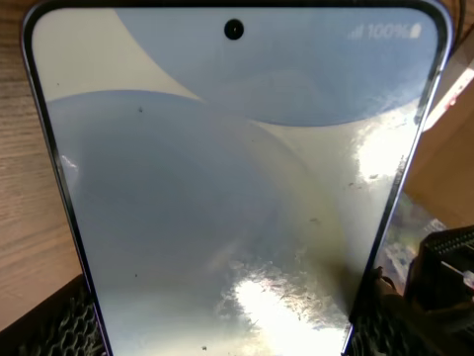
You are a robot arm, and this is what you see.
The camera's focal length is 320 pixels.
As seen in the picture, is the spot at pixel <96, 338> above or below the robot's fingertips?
below
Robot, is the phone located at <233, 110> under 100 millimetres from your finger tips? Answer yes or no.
yes
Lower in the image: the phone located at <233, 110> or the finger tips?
the finger tips
